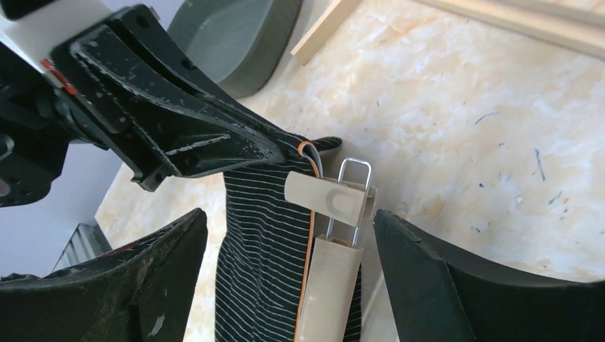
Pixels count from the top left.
Say the depth of pixel (584, 87). 21.4 centimetres.
Need depth of pixel (158, 212) from the camera. 51.6 centimetres.
depth from camera for pixel (195, 296) 38.2 centimetres.
